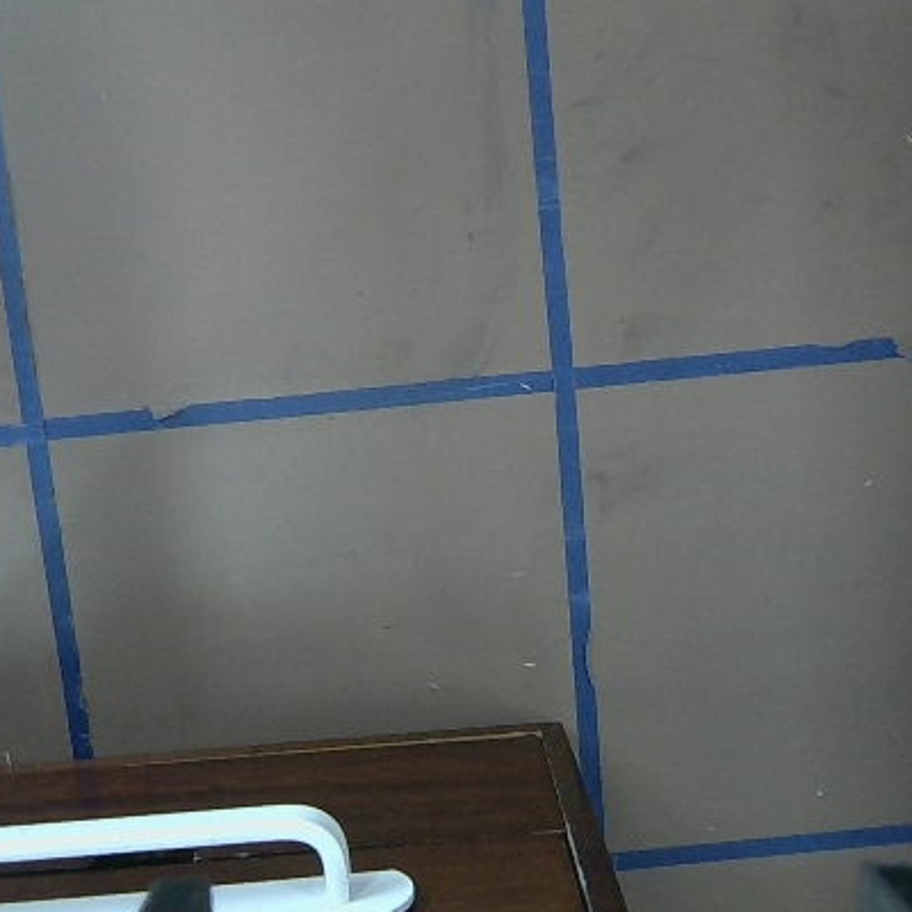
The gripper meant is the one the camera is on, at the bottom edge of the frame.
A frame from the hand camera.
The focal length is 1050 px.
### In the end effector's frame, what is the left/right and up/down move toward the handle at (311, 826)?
5.7 cm left and 6.2 cm down

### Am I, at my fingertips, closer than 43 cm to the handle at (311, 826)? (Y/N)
Y

